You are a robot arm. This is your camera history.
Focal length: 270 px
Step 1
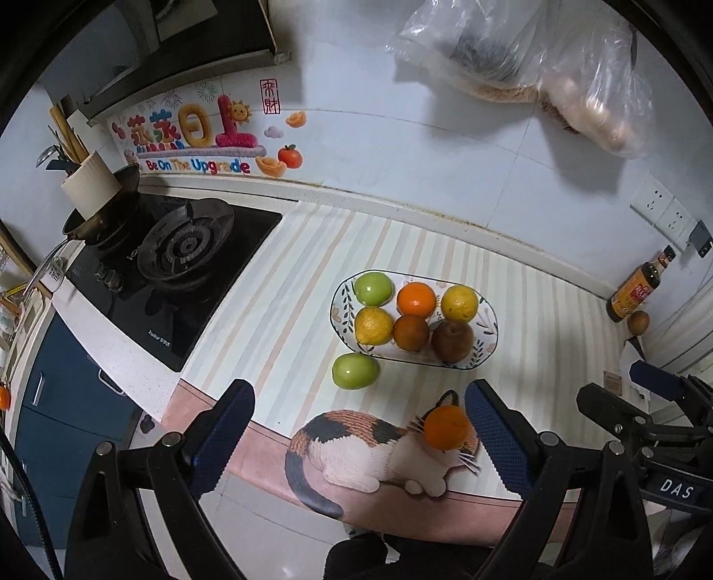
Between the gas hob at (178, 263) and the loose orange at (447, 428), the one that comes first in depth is the loose orange.
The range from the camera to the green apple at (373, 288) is 16.5 inches.
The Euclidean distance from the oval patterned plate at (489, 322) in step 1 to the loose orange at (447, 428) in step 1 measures 8.0 inches.
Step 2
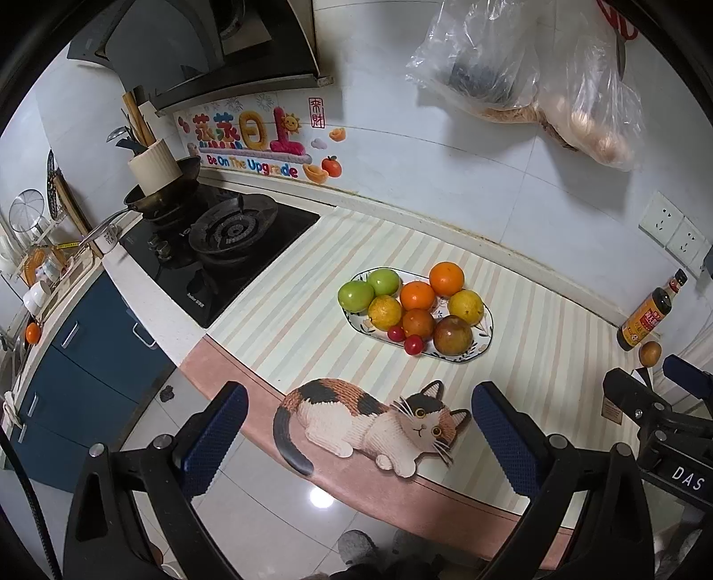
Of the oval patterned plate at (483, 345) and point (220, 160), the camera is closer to the oval patterned plate at (483, 345).
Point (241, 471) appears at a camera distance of 37.8 inches.
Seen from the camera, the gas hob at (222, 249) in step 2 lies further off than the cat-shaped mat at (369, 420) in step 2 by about 6.8 inches.
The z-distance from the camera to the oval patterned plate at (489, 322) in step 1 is 16.9 inches.
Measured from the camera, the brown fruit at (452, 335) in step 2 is 15.8 inches away.
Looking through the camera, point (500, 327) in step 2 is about 18.8 inches away.
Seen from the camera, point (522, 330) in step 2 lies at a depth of 18.5 inches.
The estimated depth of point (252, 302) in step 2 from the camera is 20.9 inches.
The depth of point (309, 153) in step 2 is 25.1 inches.
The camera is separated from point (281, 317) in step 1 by 17.8 inches.
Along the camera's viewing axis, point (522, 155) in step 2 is 14.8 inches out.
